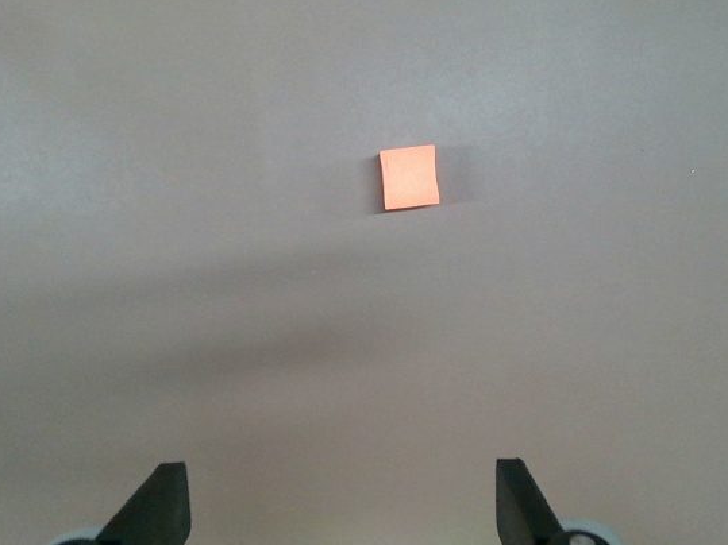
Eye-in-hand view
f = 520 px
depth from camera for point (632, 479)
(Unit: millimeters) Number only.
674
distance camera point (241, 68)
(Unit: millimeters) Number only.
598
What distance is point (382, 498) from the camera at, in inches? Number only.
27.3
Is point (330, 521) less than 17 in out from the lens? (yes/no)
no
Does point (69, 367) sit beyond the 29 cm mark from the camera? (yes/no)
yes
